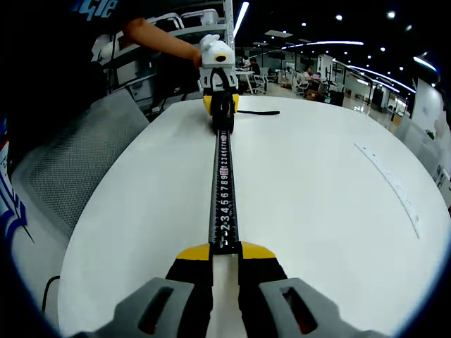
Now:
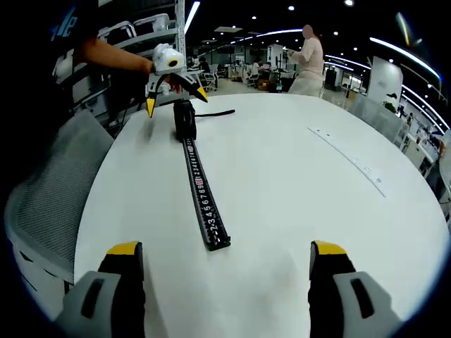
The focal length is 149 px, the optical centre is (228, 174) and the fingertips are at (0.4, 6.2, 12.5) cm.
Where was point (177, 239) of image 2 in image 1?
[181, 230]
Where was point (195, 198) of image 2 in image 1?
[214, 188]
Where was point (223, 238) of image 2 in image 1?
[233, 242]
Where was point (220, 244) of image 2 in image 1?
[226, 249]
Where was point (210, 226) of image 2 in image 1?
[221, 224]
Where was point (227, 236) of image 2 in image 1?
[238, 240]
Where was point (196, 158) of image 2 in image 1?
[228, 148]
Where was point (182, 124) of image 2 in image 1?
[218, 113]
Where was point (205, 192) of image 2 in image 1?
[227, 184]
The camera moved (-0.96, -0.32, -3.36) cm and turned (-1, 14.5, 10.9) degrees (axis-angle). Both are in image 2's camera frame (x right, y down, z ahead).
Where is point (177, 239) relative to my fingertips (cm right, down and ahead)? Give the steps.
In image 1: (181, 230)
Lens distortion: too large to triangulate
Depth ≈ 16.1 cm
Right of the camera ≈ -6.2 cm
Down from the camera ≈ 8.0 cm
From the fingertips = (right, down, depth) - fingertips = (-6.2, 8.0, 16.1) - (0.4, 6.2, 12.5) = (-6.6, 1.8, 3.6) cm
Between the fingers? no
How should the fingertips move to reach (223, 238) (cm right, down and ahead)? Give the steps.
In image 1: (233, 242)
Lens distortion: small
Without the rotation = (233, 242) rotated by (1, -14.5, -10.9) degrees = (208, 241)
Disparity in x = 208 - 223 = -15 px
Pixels from centre = 208 - 228 = -20 px
Depth = (focal length * move right - pixels from centre * move ahead) / disparity = (149 * (-0.96) - (-20) * (-3.36)) / (-15) = (-143.04 - 67.2) / (-15) = -210.24 / (-15) = 14.0 cm
Right of the camera ≈ -0.4 cm
Down from the camera ≈ 6.5 cm
From the fingertips = (right, down, depth) - fingertips = (-0.4, 6.5, 14.0) - (0.4, 6.2, 12.5) = (-0.8, 0.3, 1.5) cm
Between the fingers? maybe
